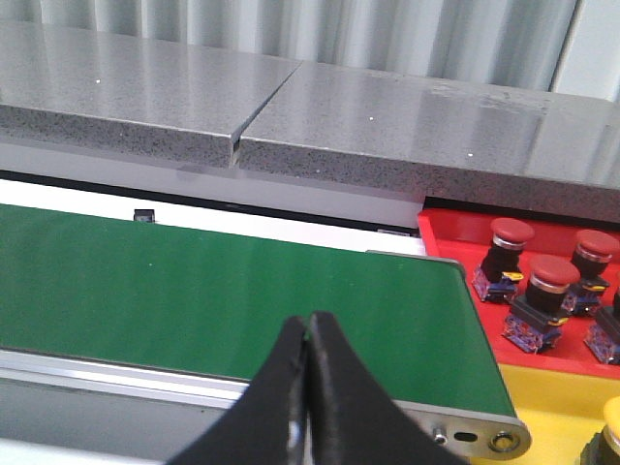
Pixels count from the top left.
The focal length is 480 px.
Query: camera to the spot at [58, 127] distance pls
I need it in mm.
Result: About 539 millimeters.
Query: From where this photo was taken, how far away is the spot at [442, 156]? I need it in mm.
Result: It's about 532 millimeters away.
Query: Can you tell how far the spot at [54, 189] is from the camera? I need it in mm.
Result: Estimated at 579 millimeters.
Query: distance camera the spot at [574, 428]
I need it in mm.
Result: Somewhere near 329 millimeters.
